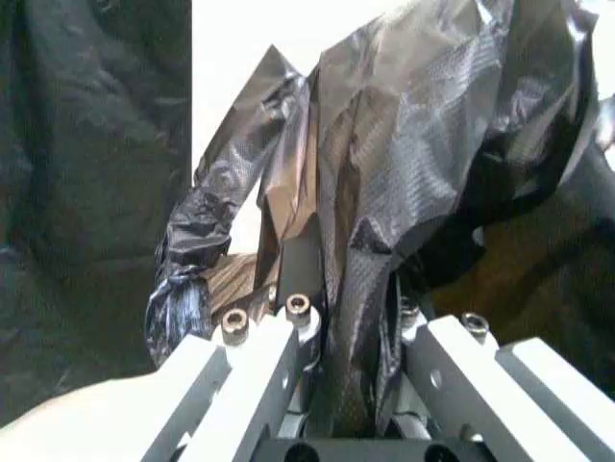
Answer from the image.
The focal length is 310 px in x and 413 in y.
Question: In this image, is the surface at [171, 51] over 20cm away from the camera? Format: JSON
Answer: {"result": true}

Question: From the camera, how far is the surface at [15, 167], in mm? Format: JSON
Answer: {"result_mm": 273}

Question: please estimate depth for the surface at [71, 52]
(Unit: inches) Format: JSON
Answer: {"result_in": 11.0}

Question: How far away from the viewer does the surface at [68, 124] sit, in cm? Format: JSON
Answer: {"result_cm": 28.9}

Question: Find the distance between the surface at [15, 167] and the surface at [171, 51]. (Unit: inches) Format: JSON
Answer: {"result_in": 6.4}

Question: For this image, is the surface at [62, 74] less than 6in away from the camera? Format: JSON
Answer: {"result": false}

